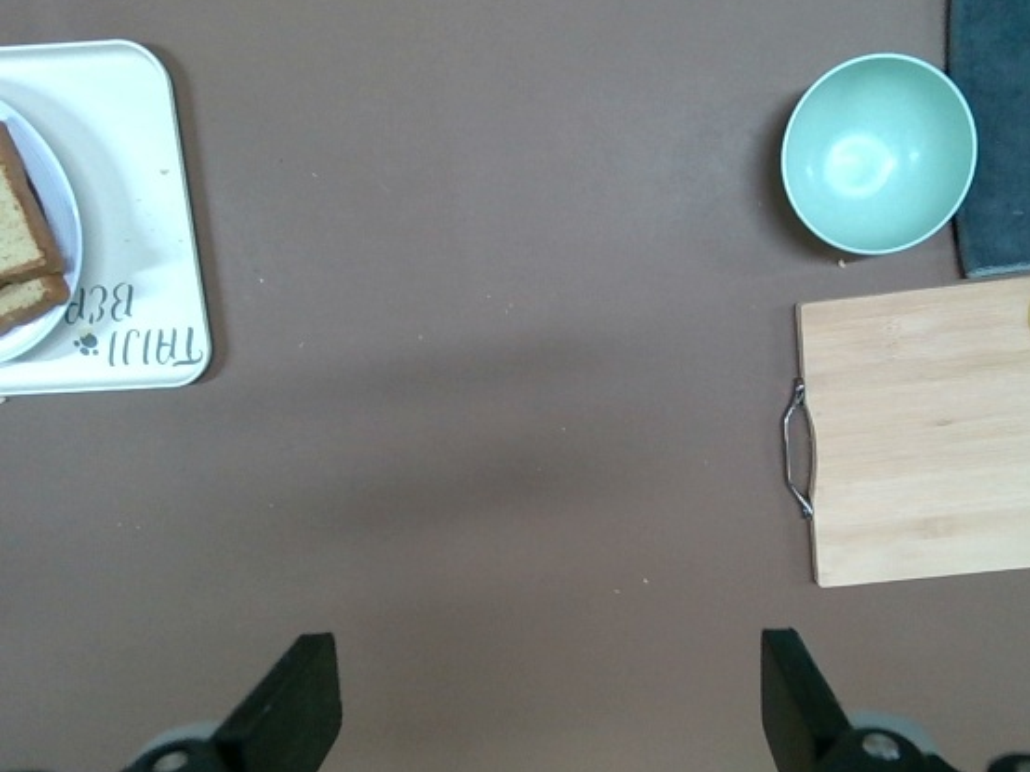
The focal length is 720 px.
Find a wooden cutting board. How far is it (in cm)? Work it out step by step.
Location: (963, 438)
Endpoints: (986, 282), (1012, 567)
Span in pixels = sqrt((1012 - 986)**2 + (567 - 282)**2) = 286 px
True span ~ 23.5 cm
Depth = focal length * true span / span in pixels = 720 * 23.5 / 286 = 59.2 cm
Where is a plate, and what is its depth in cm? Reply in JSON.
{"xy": [47, 177], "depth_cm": 55.4}
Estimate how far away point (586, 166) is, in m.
0.549
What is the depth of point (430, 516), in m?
0.604
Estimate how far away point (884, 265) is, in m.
0.557
